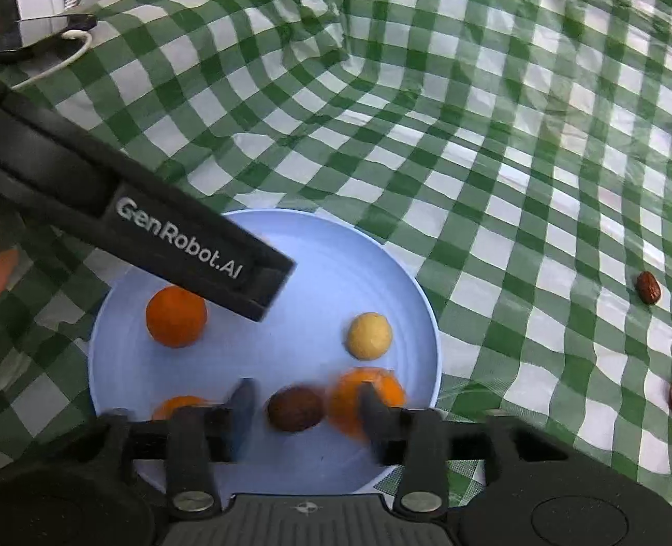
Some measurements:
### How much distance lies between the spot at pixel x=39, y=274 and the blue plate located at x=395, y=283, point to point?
25.3 cm.

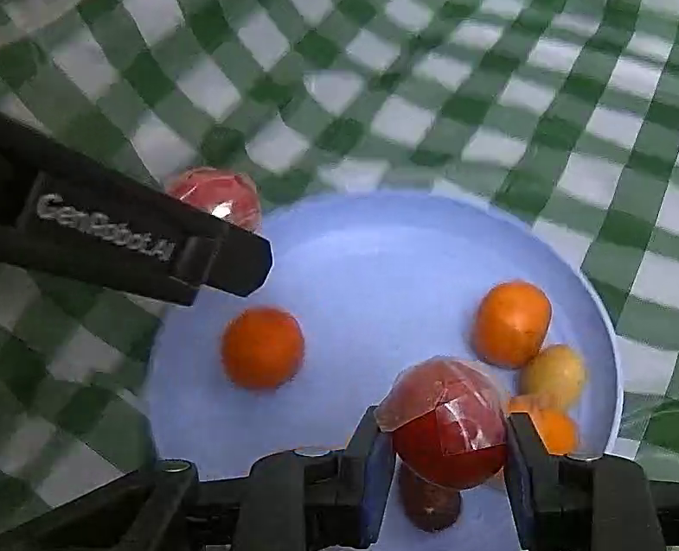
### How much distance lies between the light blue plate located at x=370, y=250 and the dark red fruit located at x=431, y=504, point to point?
14.1 cm.

